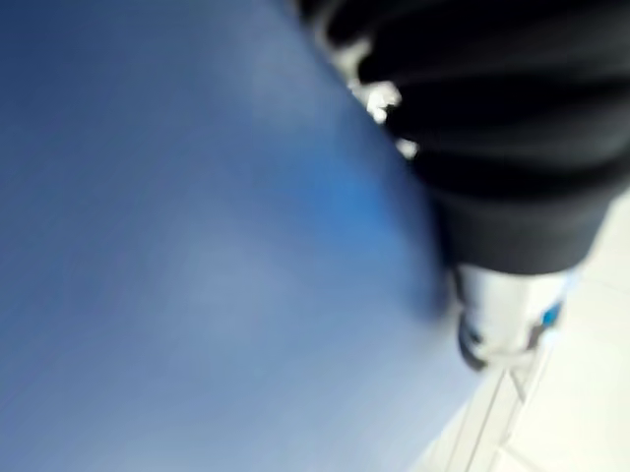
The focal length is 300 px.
As far as I can tell, pixel (379, 454) is 11.9 cm from the camera.
As far as I can tell, pixel (125, 137) is 5.1 cm from the camera.
As far as I can tell, pixel (206, 435) is 6.0 cm from the camera.
As far as I can tell, pixel (43, 284) is 5.3 cm from the camera.
